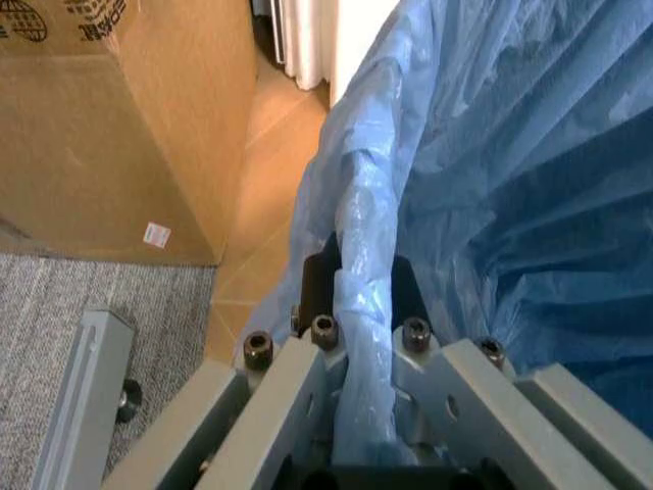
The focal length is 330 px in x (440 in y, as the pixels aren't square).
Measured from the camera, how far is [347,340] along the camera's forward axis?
0.09 m

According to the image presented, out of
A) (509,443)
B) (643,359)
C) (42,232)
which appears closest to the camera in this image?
(509,443)

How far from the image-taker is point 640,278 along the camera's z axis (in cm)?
19.6

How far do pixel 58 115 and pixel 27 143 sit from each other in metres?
0.06

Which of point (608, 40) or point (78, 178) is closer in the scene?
point (608, 40)

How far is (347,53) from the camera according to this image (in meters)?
0.53

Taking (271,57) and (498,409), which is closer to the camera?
(498,409)

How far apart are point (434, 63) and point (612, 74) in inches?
3.78

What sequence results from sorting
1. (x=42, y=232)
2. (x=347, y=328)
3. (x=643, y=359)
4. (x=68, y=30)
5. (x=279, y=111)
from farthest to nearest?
1. (x=279, y=111)
2. (x=42, y=232)
3. (x=68, y=30)
4. (x=643, y=359)
5. (x=347, y=328)

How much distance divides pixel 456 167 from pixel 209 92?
323 millimetres

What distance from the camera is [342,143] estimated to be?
0.12 m

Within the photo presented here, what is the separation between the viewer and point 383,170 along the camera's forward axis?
0.11 meters

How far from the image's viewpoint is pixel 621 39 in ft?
0.52

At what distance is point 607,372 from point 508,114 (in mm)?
144

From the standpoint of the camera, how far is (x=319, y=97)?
62.2cm

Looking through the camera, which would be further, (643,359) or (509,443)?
(643,359)

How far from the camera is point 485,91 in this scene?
0.594 ft

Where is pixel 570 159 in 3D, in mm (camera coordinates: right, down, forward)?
(146, -38, 193)

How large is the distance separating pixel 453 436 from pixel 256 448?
1.83 inches

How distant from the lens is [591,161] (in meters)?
0.19

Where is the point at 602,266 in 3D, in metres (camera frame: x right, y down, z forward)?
(0.180, 0.010, 0.211)

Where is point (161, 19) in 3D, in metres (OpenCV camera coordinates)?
(-0.150, -0.158, 0.305)

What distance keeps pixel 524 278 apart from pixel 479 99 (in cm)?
12.2
